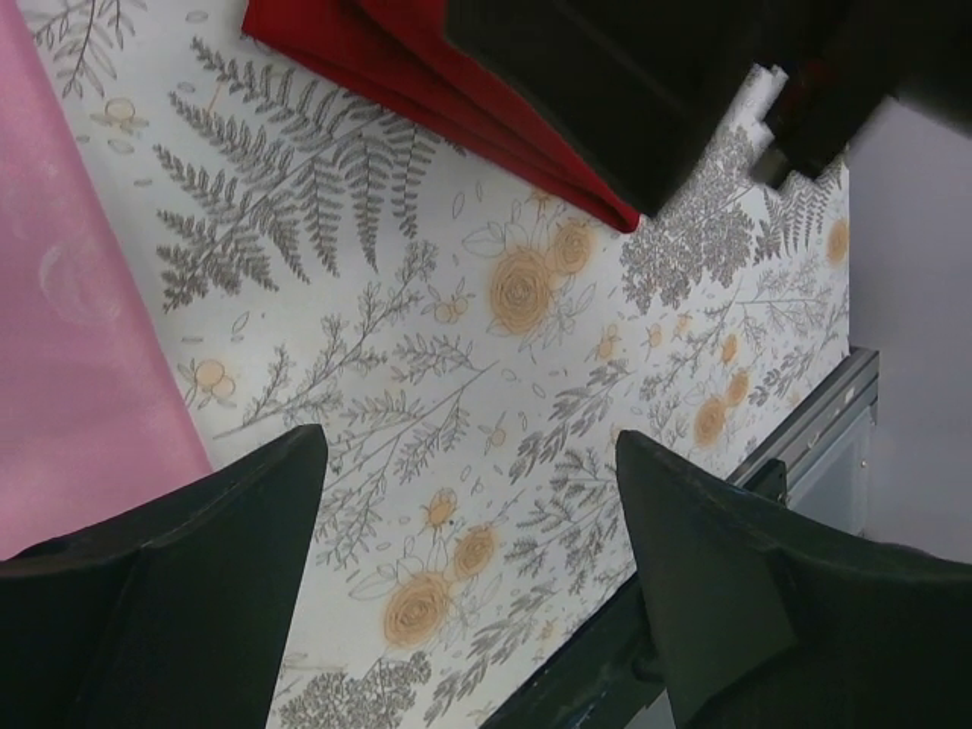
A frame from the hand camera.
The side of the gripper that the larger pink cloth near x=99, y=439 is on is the left.
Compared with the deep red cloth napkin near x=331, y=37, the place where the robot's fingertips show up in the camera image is lower.
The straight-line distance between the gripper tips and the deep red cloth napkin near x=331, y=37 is 15 cm.
